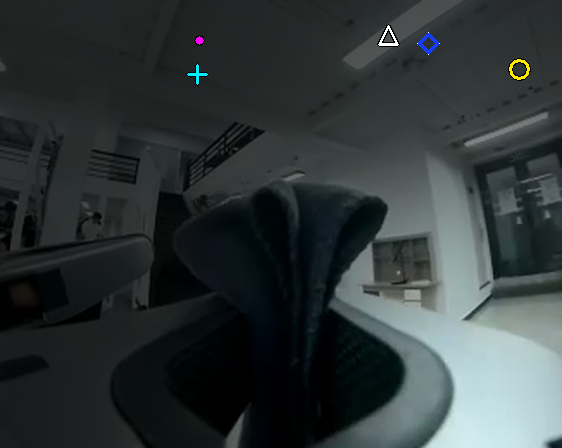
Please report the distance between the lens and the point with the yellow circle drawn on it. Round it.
About 2.0 m.
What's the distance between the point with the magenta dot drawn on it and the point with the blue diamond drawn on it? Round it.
About 2.1 m.
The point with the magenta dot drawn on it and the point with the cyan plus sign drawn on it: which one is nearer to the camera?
The point with the magenta dot drawn on it.
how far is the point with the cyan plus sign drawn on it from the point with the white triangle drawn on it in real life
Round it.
About 1.9 m.
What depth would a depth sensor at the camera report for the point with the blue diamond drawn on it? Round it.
About 1.8 m.
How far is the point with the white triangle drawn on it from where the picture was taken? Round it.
About 1.3 m.
